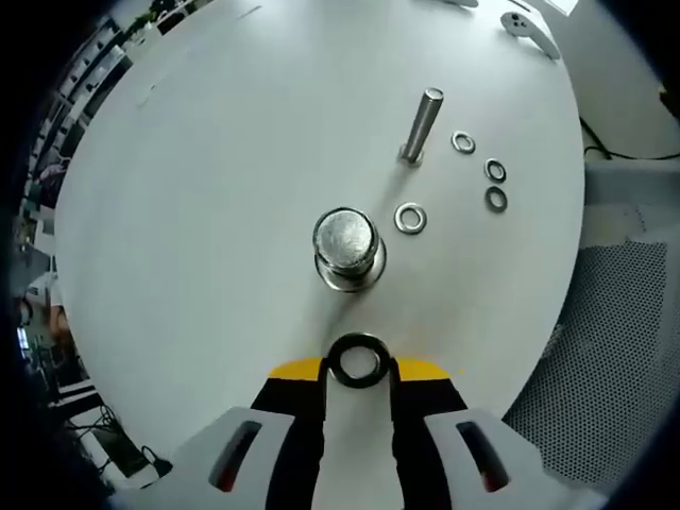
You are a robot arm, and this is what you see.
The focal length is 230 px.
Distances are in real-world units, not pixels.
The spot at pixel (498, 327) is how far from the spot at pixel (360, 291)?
The distance is about 10.0 cm.
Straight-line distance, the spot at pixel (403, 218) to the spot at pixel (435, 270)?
3.7 cm or so.
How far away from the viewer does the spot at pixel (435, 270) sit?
13.2 cm.
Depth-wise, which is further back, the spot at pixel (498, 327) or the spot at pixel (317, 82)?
The spot at pixel (317, 82) is further away.
